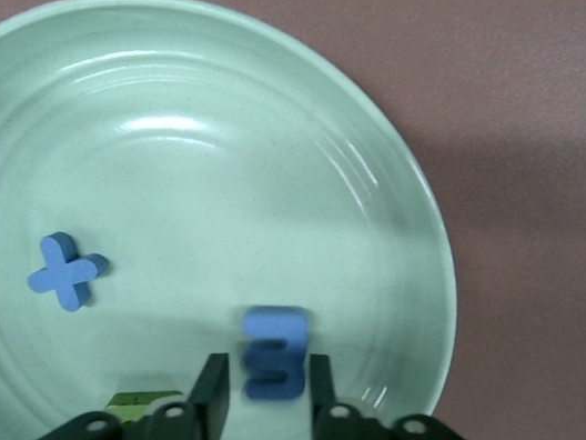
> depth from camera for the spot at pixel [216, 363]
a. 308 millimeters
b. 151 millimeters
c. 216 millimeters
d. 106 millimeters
b. 151 millimeters
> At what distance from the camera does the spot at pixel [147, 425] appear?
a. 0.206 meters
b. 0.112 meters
b. 0.112 meters
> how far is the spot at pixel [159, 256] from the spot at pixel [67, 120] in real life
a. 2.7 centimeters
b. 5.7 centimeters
b. 5.7 centimeters
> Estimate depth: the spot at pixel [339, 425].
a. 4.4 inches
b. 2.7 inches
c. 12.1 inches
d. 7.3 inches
a. 4.4 inches
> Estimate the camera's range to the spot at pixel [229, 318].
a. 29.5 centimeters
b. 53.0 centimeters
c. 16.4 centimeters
c. 16.4 centimeters
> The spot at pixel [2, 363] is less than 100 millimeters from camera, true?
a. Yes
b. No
b. No
